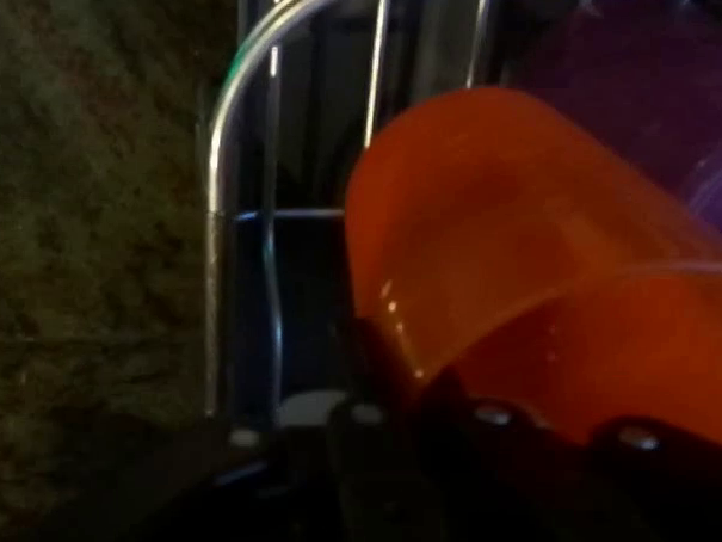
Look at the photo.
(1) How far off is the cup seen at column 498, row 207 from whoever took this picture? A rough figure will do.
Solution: 17 centimeters
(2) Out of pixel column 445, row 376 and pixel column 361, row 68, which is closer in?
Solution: pixel column 445, row 376
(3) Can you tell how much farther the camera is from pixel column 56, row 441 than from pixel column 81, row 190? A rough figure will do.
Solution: 6 centimeters
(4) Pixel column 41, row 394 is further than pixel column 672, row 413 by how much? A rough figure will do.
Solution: 18 centimeters
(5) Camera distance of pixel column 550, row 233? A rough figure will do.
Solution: 16 centimeters
